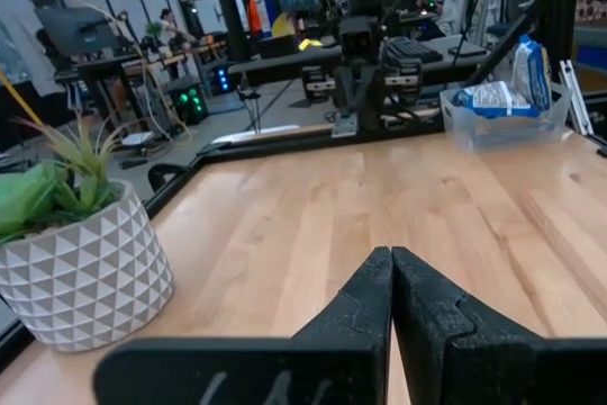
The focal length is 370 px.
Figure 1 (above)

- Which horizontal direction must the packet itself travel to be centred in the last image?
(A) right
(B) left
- B
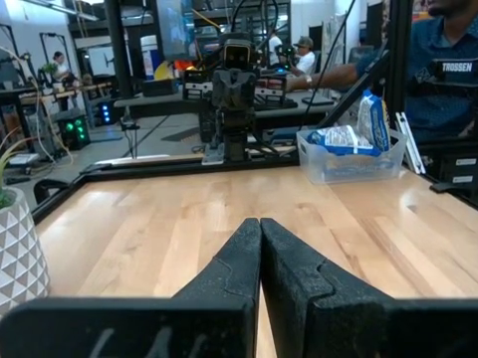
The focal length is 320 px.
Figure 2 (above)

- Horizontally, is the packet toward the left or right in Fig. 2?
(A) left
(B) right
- B
